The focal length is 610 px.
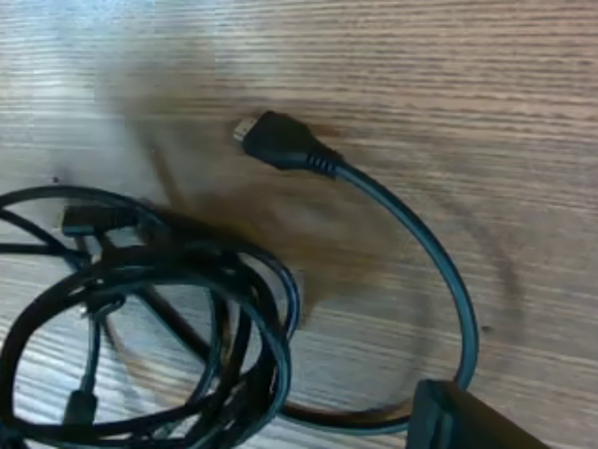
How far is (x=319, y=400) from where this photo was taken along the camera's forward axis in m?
0.286

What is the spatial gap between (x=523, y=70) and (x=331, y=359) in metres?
0.142

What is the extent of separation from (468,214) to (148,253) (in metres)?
0.133

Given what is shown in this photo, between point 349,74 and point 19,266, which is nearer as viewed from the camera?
point 349,74

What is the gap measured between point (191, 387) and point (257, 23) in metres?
0.178

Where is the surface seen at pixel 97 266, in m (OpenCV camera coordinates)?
(-0.089, 0.019, 0.263)

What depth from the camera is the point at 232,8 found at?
260 mm

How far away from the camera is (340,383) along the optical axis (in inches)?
11.07

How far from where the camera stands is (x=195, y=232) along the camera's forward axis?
11.26 inches

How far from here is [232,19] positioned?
261 mm

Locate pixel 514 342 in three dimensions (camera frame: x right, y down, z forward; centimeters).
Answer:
(8.2, 4.5, 25.5)

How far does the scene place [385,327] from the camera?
0.884 ft

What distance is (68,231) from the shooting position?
29.7cm

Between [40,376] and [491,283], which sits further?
[40,376]

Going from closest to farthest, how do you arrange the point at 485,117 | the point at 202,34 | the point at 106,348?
1. the point at 485,117
2. the point at 202,34
3. the point at 106,348

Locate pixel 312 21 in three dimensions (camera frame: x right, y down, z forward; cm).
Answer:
(0.5, -8.4, 25.2)

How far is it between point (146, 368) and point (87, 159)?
0.368ft

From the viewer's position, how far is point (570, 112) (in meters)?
0.232

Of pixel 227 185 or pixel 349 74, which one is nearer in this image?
pixel 349 74

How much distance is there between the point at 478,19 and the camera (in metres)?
0.234

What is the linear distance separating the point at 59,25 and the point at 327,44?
0.456ft

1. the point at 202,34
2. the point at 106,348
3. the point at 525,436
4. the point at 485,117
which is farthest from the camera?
the point at 106,348

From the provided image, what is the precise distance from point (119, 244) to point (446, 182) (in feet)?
0.512
